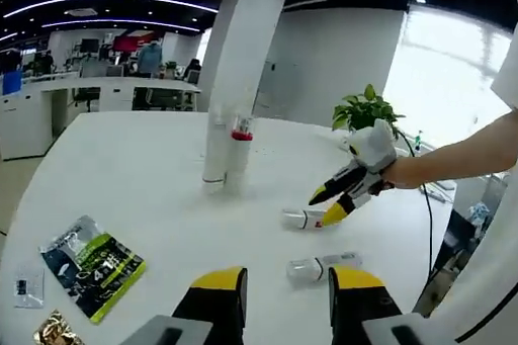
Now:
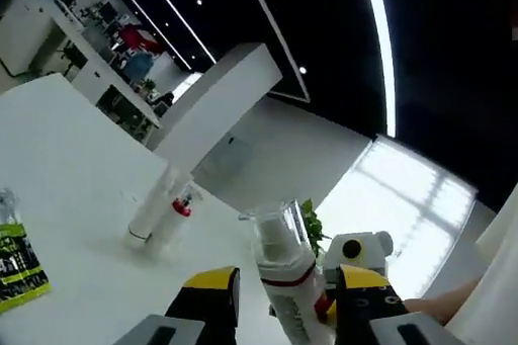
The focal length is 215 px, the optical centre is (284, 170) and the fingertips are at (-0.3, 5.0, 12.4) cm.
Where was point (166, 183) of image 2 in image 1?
[216, 120]
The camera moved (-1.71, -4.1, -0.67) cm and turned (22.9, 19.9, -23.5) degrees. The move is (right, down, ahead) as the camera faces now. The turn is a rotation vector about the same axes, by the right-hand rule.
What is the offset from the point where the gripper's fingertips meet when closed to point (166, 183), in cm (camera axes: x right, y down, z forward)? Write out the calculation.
Match in image 1: (216, 120)
Lens distortion: too large to triangulate
Depth ≈ 31.2 cm
Right of the camera ≈ -19.4 cm
Down from the camera ≈ 2.2 cm
From the fingertips = (right, down, depth) - fingertips = (-19.4, 2.2, 31.2) - (-0.3, 5.0, 12.4) = (-19.1, -2.8, 18.8) cm
If I closed now, would that point be between the fingertips? no
